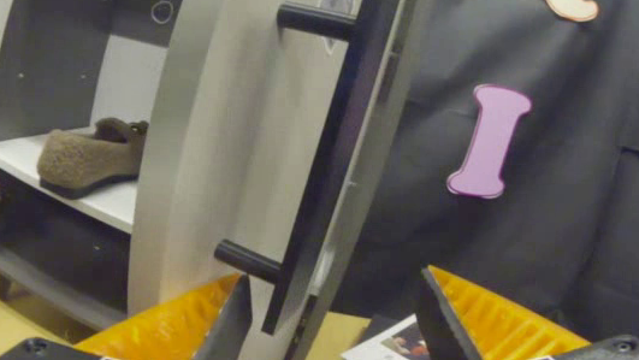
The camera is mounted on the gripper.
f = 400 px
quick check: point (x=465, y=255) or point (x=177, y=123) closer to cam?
point (x=177, y=123)
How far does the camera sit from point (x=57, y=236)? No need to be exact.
about 22 inches
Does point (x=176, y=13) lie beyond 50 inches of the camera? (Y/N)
N
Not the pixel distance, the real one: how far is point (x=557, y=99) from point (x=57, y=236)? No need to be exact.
about 43 inches
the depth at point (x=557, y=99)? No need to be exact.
about 29 inches
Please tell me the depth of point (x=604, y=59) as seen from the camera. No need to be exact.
about 27 inches
